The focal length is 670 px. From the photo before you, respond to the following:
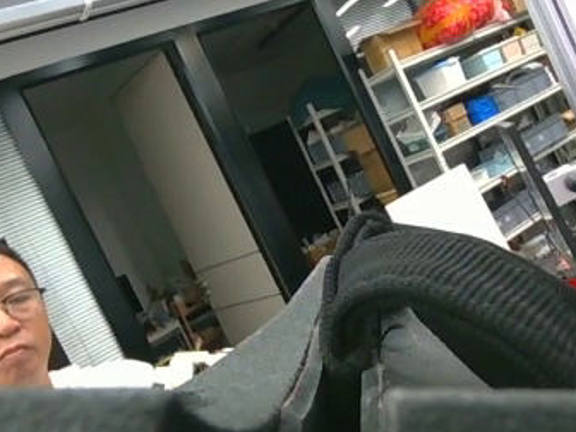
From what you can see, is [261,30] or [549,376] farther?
[261,30]

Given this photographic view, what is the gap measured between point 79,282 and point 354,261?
12.794 feet

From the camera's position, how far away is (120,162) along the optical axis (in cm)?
441.1

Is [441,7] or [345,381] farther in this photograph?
[441,7]

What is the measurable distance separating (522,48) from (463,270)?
15.885 ft

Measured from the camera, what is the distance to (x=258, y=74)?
4.610m

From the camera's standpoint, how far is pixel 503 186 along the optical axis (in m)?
4.589

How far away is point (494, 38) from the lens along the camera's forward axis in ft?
14.852

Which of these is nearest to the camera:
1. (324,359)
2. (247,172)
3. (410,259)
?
(324,359)

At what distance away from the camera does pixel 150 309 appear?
14.228ft

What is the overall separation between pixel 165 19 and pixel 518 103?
240.5 centimetres

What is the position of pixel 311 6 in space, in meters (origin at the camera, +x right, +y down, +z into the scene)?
(0.155, -1.387, 4.374)

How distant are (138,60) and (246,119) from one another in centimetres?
77.6

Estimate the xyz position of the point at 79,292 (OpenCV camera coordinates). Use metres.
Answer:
(-1.114, 0.410, 3.832)

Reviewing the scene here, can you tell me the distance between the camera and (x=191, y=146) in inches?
168.00

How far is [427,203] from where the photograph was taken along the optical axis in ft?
12.949

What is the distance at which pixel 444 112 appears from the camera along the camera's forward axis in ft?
14.322

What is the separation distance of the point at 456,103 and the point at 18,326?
3.689m

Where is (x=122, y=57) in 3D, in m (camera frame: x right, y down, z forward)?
(-0.994, -0.968, 4.196)

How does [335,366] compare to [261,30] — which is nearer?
[335,366]

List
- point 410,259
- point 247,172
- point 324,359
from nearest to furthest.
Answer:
1. point 324,359
2. point 410,259
3. point 247,172

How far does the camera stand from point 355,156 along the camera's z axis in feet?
15.036

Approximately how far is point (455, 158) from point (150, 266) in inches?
82.92
